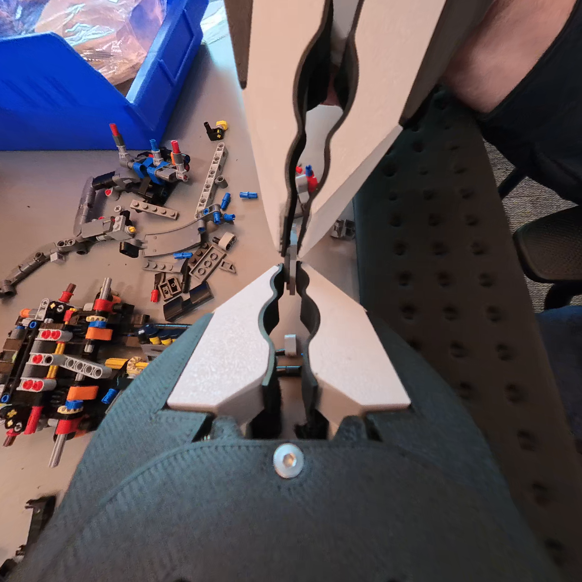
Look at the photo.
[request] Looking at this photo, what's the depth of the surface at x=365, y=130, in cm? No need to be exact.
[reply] ~9 centimeters
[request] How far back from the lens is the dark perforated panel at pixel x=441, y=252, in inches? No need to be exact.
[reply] ~6 inches
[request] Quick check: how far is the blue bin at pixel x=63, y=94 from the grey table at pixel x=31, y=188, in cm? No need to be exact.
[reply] ~13 centimeters
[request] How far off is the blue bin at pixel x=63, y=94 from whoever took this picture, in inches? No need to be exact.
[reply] ~8 inches
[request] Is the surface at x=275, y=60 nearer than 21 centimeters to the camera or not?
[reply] yes
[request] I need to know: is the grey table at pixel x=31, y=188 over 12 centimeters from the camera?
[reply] yes
